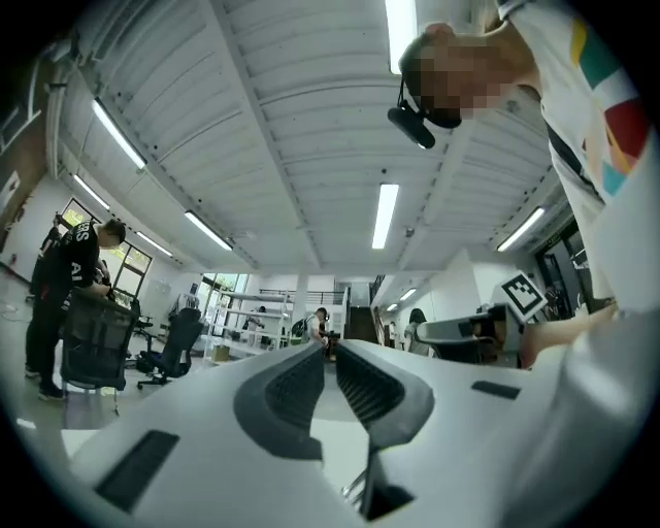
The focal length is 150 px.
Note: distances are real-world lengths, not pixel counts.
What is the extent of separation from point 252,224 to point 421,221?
3.078 m

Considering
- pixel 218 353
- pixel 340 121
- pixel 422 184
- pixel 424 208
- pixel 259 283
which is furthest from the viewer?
pixel 259 283

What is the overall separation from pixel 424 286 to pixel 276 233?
4.509m

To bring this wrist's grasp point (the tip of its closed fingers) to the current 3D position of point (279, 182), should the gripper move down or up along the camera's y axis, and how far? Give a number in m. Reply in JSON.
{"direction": "up", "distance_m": 1.080}

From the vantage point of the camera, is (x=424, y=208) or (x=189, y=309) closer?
(x=189, y=309)

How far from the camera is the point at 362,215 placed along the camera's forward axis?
8.132 feet

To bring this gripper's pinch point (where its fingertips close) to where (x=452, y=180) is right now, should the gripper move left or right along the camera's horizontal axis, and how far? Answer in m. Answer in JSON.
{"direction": "right", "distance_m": 1.477}

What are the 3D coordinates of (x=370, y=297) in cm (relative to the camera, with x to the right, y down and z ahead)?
(144.6, 118.4, 540.2)

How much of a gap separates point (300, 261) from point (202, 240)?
8.422ft

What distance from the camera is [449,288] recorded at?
338.6cm

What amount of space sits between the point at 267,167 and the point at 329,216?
1.245 metres

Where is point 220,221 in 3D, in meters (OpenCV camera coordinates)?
(-2.198, -0.867, 2.684)

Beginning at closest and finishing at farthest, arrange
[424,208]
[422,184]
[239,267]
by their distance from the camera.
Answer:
[422,184]
[424,208]
[239,267]

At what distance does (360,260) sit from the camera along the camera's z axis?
152.16 inches

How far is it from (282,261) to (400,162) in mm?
3531

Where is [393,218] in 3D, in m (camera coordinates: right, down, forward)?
(1.071, -0.788, 2.480)

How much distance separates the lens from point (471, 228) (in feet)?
7.911

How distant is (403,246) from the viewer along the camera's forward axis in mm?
3231

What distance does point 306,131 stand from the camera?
135.5 cm

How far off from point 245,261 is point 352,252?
2.748 metres

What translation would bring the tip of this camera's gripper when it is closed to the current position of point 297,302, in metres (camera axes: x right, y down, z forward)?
(-0.803, 0.879, 3.579)

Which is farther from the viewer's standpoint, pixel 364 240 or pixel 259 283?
pixel 259 283

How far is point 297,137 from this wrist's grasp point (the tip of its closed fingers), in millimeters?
1987

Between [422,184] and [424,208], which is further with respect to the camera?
[424,208]

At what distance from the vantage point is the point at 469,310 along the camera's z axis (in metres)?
2.584

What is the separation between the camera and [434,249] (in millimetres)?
3158

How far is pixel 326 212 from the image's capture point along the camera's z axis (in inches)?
97.63
